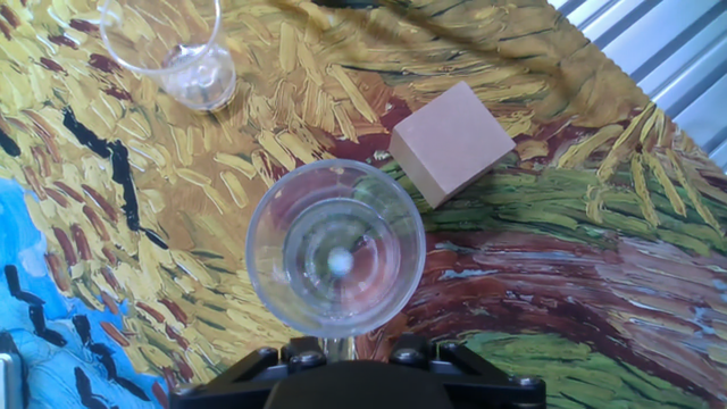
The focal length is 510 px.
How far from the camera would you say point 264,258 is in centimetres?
28.4

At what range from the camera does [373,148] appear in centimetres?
40.2

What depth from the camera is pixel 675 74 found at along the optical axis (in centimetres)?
41.9

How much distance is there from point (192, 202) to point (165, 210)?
2.1cm

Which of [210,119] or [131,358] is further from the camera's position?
[210,119]

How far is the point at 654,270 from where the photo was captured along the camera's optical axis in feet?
1.27

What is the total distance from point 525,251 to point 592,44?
7.07 inches

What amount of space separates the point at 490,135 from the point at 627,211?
0.14 metres

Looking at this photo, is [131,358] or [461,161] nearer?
[461,161]

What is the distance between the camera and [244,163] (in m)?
0.40

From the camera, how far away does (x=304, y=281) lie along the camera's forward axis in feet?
1.17

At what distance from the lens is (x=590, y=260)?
1.272 feet

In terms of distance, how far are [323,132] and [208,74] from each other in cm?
9.4

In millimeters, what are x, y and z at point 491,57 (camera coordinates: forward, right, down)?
(411, 99, -114)

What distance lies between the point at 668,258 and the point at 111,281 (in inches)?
16.35

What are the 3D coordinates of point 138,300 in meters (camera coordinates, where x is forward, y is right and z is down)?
(0.376, -0.167, 0.073)

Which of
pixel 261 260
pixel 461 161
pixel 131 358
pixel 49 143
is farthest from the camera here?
pixel 49 143

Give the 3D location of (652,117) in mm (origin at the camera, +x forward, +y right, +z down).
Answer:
(411, 227, -65)

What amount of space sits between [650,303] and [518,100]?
0.18m

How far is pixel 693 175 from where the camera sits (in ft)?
1.32

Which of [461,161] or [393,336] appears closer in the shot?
[461,161]

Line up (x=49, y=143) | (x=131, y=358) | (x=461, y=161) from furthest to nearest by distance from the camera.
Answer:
(x=49, y=143)
(x=131, y=358)
(x=461, y=161)

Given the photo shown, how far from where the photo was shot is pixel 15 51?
413 millimetres
